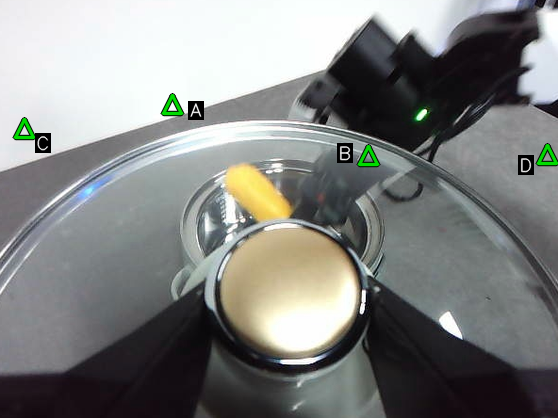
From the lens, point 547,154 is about 81.4 cm away.
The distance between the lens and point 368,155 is 23.1 cm.
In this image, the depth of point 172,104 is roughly 86.3 cm.
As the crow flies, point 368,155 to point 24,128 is 68.8 cm.
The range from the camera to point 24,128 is 72.2 cm.
